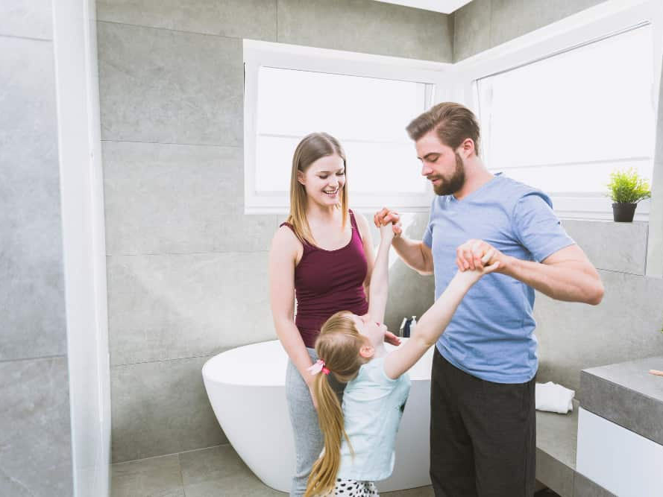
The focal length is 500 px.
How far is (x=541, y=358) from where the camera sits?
2.86m

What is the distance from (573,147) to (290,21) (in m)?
1.76

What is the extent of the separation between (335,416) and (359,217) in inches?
29.9

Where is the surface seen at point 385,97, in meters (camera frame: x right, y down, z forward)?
(0.37, -1.05, 3.53)

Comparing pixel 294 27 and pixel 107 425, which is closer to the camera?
pixel 107 425

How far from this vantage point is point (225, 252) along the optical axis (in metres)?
2.95

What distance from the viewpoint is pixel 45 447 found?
0.92 m

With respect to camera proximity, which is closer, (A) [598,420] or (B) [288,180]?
(A) [598,420]

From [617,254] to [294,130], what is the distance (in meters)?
1.98

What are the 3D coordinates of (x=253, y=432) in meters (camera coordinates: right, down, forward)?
(-0.39, 0.91, 2.47)

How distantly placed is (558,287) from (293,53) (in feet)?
7.85

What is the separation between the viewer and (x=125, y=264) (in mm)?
2742

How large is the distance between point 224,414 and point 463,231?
1.59 metres

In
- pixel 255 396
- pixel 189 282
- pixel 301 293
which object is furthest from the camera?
pixel 189 282

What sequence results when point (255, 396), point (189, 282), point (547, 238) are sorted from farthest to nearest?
point (189, 282) > point (255, 396) > point (547, 238)

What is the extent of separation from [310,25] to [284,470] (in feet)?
8.17

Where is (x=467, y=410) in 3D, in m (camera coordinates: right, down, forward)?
(0.44, 0.52, 1.62)

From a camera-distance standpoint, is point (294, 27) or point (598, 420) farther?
point (294, 27)

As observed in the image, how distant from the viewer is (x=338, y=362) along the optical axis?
1520mm

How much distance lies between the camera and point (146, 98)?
270 cm

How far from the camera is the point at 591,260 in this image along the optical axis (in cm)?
252

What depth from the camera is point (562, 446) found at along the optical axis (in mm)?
2229

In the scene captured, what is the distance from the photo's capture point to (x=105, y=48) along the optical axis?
260 cm
